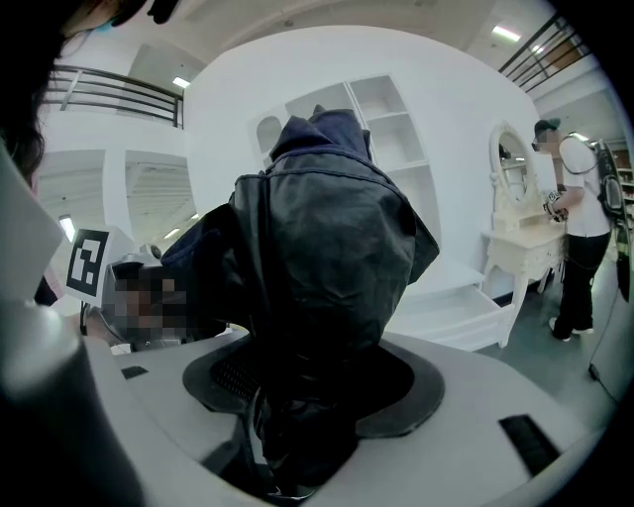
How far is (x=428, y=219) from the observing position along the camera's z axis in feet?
2.703

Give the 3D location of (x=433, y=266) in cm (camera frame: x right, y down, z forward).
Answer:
(60.5, 7.2, 65.8)

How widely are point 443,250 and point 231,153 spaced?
1860 mm

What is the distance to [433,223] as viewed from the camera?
0.778 m

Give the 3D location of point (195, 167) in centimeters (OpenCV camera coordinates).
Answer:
(-139.1, -98.4, 131.2)

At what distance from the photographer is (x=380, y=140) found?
2.796 feet

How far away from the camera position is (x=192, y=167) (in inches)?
52.15

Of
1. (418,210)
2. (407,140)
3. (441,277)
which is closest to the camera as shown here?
(441,277)

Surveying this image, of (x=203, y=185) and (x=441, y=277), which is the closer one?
(x=441, y=277)

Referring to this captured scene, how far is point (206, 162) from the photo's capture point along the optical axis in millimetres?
1255

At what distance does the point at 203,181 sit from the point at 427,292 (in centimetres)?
213.3

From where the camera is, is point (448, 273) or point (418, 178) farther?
point (418, 178)

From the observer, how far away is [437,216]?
71.6 centimetres

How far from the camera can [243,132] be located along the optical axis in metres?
1.072

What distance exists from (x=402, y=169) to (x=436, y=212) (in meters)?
0.313

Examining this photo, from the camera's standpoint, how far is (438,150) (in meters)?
0.597

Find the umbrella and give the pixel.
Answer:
[327, 278]

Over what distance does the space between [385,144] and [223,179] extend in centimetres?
145.0
